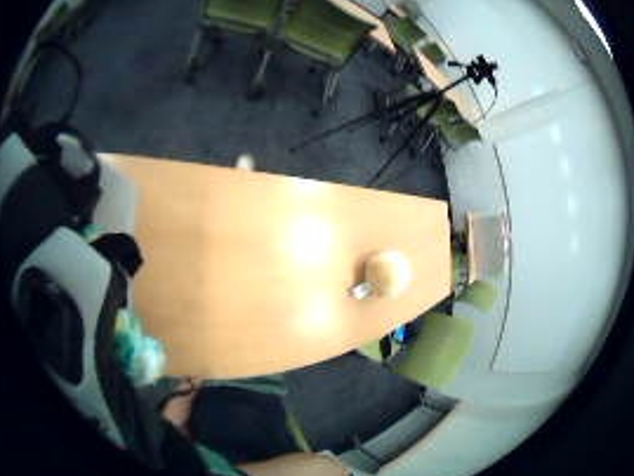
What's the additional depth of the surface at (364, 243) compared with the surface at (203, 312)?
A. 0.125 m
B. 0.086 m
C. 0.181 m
C
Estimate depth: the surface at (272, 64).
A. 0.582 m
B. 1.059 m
B
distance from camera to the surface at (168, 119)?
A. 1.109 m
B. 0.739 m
B
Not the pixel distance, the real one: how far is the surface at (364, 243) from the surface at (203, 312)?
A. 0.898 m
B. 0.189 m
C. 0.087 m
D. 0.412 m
D
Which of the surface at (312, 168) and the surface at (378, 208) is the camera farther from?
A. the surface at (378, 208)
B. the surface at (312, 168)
B
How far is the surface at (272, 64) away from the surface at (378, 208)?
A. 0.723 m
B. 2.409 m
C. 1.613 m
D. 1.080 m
C
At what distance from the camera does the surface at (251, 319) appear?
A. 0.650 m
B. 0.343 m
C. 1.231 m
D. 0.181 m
B
